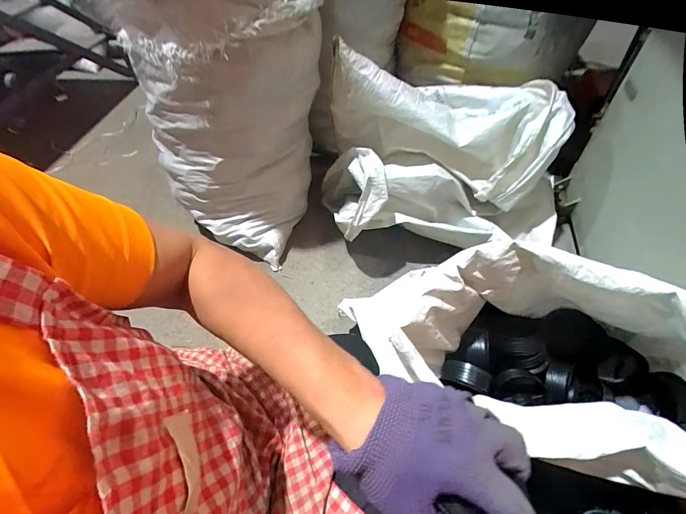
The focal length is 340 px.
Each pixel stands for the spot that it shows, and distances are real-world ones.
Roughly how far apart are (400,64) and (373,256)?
643 millimetres

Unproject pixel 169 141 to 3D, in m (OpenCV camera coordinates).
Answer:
(-0.428, -0.285, 0.848)

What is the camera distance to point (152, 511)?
19.0 cm

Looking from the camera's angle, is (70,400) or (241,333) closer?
(70,400)

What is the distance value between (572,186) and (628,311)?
74.8cm

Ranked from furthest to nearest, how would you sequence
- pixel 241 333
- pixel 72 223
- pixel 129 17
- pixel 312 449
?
pixel 129 17
pixel 312 449
pixel 241 333
pixel 72 223

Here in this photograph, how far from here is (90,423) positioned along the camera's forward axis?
0.163m

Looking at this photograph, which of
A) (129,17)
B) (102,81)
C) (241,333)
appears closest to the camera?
(241,333)

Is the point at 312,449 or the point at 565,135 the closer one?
the point at 312,449

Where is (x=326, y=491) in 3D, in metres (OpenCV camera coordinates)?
(-0.016, 0.232, 0.339)

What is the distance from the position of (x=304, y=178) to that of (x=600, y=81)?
1.092 meters

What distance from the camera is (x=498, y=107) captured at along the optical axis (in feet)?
2.889

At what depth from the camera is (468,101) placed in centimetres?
92.7

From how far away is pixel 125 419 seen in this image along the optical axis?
183mm

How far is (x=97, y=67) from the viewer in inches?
60.22

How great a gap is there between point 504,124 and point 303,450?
83.7 cm

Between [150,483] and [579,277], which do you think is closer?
[150,483]

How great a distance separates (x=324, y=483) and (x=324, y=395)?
0.566ft

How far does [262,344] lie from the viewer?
259 mm

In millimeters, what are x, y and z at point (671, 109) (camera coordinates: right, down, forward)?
(710, -319, 742)

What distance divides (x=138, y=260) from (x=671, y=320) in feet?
1.808

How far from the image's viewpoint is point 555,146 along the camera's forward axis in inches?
31.55

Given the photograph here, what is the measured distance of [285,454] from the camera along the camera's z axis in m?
0.379
